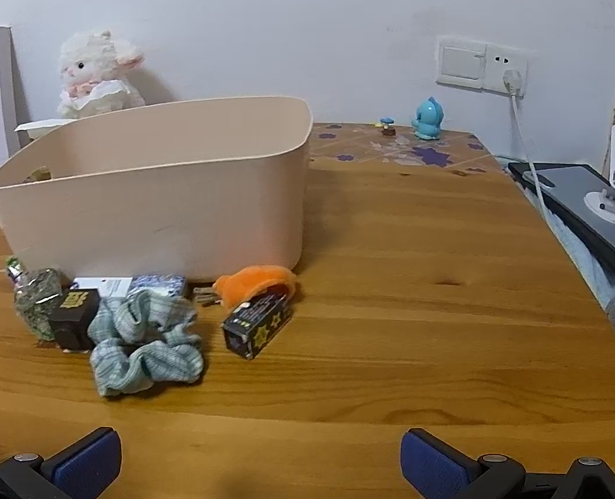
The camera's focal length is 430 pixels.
Find the small blue figurine and give the pixel.
(428, 119)
Does the point at (513, 473) appear closer to the camera than the point at (439, 40) in this picture?
yes
